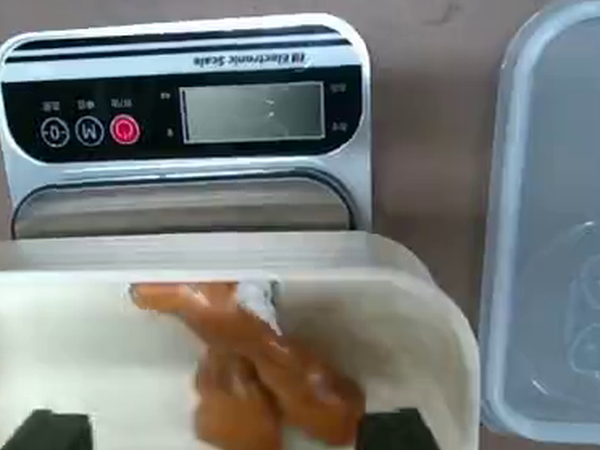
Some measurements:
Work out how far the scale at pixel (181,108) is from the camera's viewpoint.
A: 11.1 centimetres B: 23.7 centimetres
B
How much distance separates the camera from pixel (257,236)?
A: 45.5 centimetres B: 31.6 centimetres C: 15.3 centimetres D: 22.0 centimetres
D
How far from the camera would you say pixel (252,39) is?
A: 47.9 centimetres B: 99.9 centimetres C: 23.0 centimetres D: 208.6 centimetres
C
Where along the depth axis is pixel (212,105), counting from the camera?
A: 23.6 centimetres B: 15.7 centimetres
A
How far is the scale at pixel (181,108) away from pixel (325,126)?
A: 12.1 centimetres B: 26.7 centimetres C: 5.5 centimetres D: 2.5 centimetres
C
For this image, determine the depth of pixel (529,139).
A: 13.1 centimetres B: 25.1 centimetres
B
